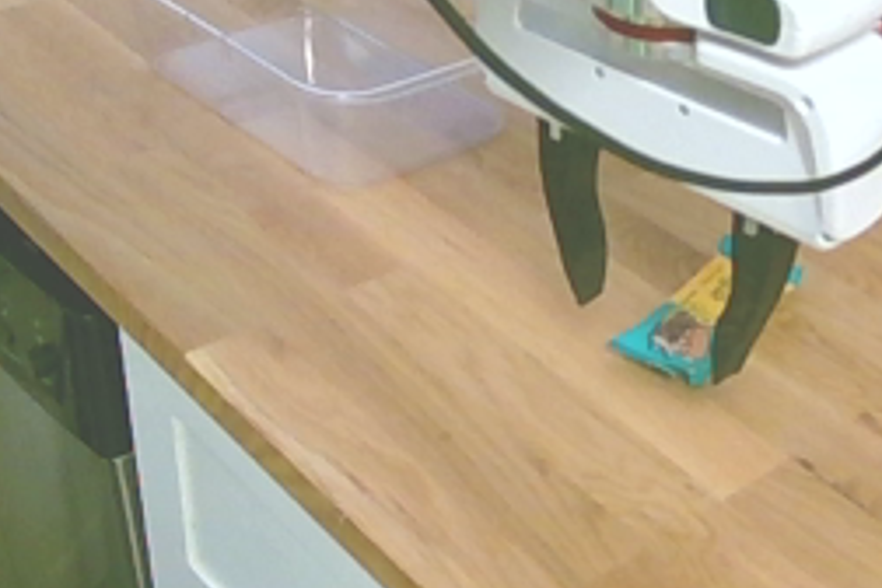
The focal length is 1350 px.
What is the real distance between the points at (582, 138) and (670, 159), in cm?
5.9
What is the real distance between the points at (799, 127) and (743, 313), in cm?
10.4
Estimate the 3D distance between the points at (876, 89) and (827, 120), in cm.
2.7
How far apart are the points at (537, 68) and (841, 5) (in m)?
0.161
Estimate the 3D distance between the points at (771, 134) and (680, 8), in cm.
5.9
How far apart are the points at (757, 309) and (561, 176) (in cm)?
11.1
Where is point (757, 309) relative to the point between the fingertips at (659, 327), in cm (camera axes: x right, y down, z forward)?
3.9, -0.6, -5.1
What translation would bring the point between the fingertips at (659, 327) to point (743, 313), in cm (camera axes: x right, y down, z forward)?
3.2, -0.4, -6.1
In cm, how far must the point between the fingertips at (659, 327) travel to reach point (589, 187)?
7.4
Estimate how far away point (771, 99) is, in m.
0.503
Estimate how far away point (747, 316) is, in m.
0.581
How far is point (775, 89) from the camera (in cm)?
50.0
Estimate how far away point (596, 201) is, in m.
0.625
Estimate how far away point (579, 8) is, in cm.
55.0
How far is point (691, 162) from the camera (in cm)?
54.4
